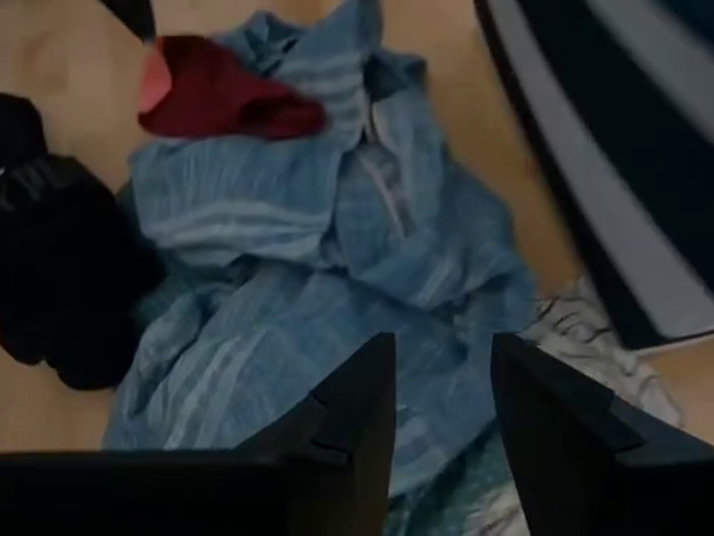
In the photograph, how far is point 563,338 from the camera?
0.319 m

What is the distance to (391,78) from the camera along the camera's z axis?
38.3 centimetres

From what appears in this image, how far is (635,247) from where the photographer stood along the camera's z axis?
0.748 ft

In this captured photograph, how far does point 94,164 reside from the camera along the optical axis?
0.448 meters

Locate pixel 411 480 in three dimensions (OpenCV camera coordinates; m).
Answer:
(0.025, 0.095, 0.214)

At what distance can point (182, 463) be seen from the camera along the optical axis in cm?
3.6

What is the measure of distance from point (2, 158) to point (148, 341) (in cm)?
24.1

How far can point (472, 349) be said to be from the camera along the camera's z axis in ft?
0.805

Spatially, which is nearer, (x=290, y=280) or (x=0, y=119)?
(x=290, y=280)

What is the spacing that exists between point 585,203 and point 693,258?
85mm

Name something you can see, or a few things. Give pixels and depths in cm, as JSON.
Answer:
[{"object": "teal striped cloth", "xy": [304, 283], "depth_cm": 26.1}]

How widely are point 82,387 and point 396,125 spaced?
26.9 cm

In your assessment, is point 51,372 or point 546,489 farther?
point 51,372

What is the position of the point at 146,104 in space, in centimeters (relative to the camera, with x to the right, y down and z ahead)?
(-15.0, -11.7, 35.8)

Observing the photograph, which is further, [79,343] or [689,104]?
[79,343]

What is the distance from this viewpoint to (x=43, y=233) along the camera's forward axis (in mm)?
333

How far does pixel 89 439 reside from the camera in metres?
0.353

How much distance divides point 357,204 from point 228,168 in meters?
0.082
